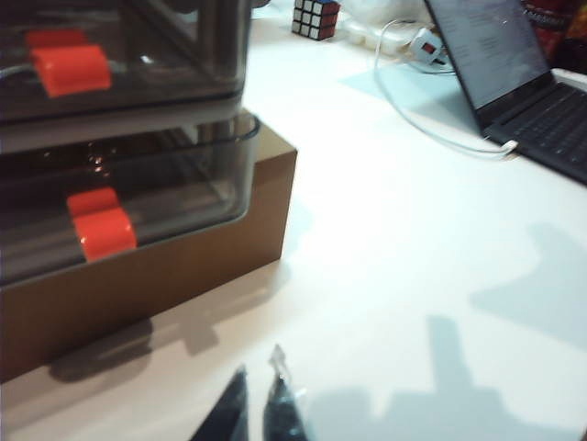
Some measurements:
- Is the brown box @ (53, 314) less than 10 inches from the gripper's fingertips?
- Yes
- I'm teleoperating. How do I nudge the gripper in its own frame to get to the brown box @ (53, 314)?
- 4.6 inches to the left; 2.5 inches down; 3.8 inches forward
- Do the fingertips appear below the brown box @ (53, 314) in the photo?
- Yes
